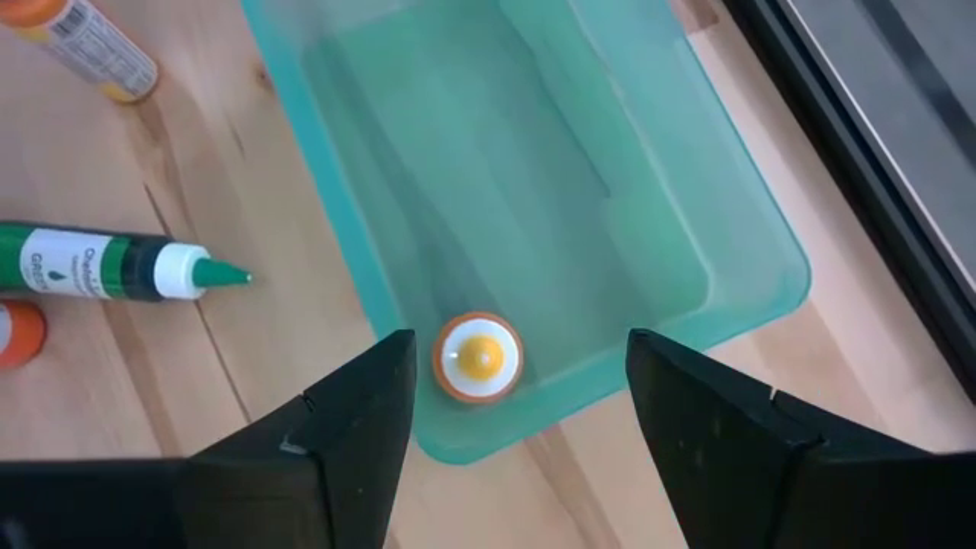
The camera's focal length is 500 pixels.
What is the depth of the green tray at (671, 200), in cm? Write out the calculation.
True size ≈ 23.9 cm
Opposite edges: (338, 239), (712, 86)
Size in pixels = √((712 - 338)² + (239 - 86)²) = 404 px
Distance = focal length · true size / size in pixels = 500 · 23.9 / 404 = 29.6 cm
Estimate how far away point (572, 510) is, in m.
0.255
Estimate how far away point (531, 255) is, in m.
0.276
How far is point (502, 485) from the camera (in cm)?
25.6
